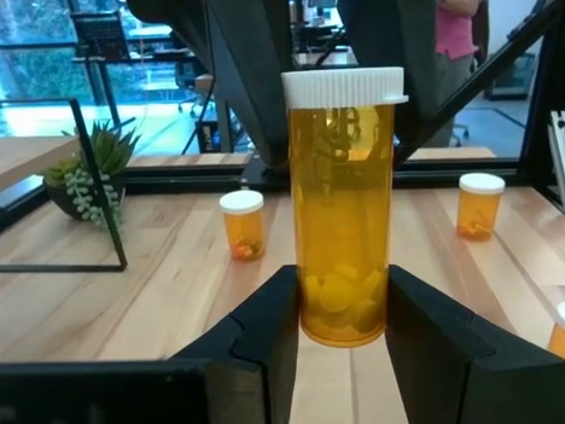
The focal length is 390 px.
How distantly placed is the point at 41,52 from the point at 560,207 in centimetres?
424.6

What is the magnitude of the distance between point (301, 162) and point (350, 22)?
62mm

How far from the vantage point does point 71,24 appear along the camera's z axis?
11.445 feet

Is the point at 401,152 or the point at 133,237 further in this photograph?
the point at 401,152

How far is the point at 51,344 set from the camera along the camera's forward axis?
1.089 feet

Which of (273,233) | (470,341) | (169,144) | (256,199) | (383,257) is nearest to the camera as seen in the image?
(470,341)

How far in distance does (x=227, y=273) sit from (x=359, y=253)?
0.336 meters

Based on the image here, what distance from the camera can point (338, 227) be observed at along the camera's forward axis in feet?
0.271

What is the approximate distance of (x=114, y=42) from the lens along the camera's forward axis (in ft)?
11.370

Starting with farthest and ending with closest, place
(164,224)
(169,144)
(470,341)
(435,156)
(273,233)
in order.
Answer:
1. (169,144)
2. (435,156)
3. (164,224)
4. (273,233)
5. (470,341)

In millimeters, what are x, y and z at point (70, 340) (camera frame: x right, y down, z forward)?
(-178, 108, 335)

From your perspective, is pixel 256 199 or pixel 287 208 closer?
pixel 256 199

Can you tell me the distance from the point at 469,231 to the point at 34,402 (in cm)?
45.4

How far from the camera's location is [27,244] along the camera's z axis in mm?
491

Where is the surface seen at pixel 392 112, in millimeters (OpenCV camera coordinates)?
(23, -21, 80)

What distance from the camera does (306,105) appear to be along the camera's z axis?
0.076 meters

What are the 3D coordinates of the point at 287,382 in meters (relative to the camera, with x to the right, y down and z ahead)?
(0.001, 0.036, 0.081)

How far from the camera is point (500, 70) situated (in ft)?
1.566

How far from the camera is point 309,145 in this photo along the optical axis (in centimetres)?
7.8

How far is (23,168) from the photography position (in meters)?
0.299

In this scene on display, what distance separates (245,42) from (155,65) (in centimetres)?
380.3

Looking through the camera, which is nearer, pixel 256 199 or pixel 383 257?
pixel 383 257

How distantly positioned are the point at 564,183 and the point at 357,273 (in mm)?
513
